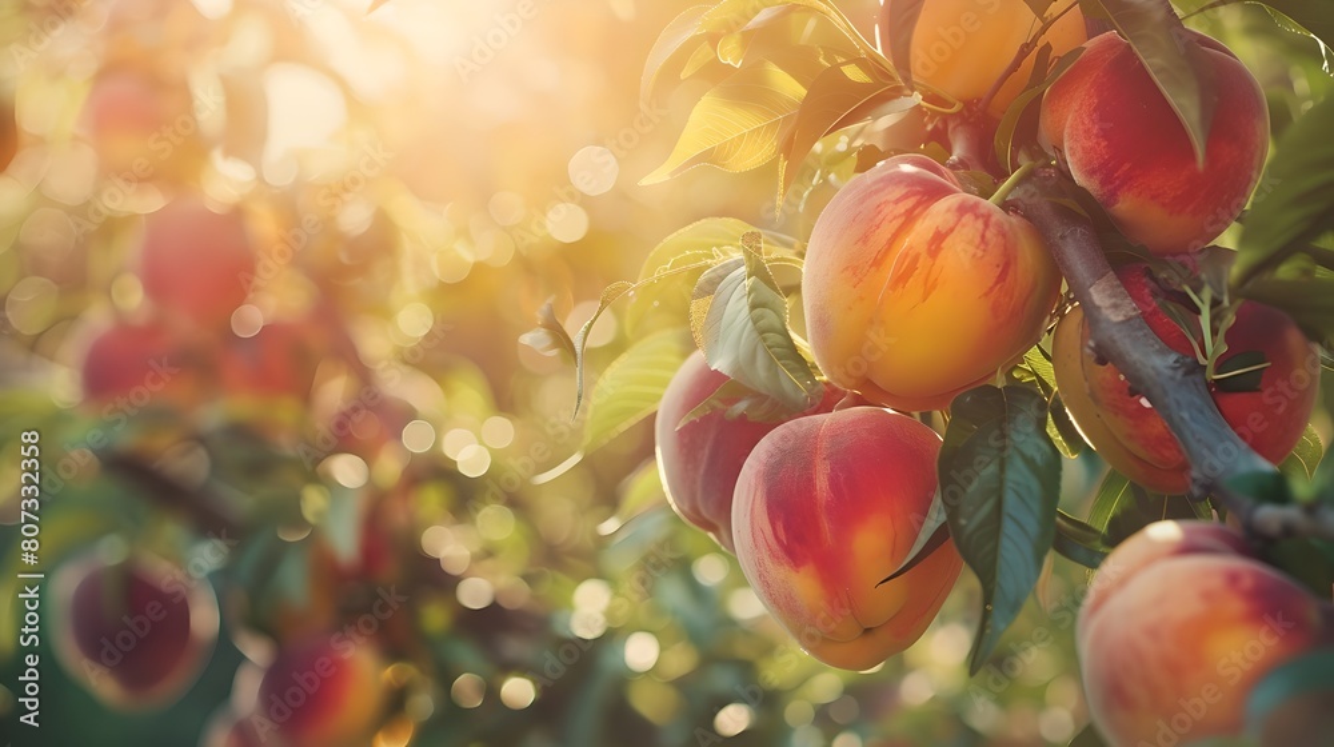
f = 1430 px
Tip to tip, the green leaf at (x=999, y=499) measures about 7 centimeters.
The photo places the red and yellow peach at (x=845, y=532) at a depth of 43 centimeters.
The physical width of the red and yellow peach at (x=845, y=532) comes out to 7 centimeters.
